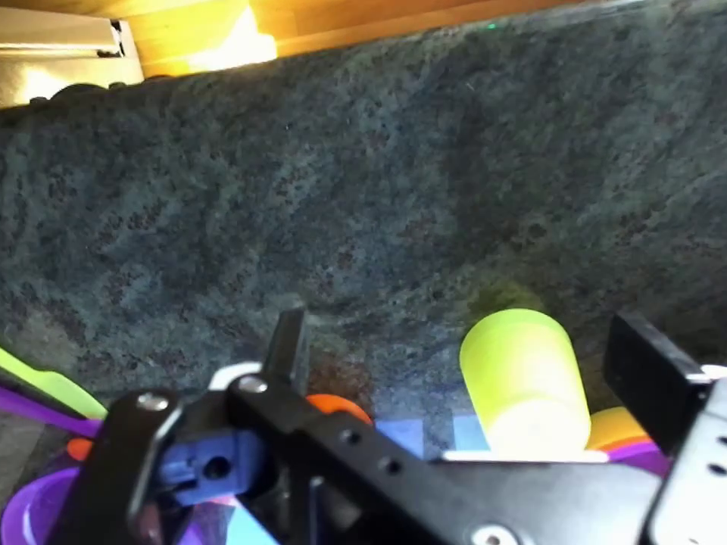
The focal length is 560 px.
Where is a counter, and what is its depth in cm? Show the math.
Pixel: (315, 205)
Edges: (326, 51), (377, 415)
Size in pixels = √((377 − 326)² + (415 − 51)²) = 368 px
Real size ≈ 25.5 cm
Depth = focal length × real size ÷ size in pixels = 560 × 25.5 ÷ 368 = 38.8 cm
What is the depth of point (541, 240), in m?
0.35
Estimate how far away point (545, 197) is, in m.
0.34
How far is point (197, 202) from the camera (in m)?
0.37
